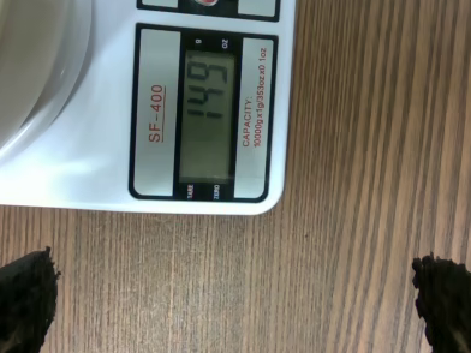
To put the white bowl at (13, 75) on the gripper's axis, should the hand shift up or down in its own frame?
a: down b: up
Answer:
b
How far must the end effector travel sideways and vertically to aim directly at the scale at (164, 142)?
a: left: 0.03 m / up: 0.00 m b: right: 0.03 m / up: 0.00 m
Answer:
a
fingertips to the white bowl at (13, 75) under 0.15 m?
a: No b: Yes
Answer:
b
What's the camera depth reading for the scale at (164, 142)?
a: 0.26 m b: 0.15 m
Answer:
b
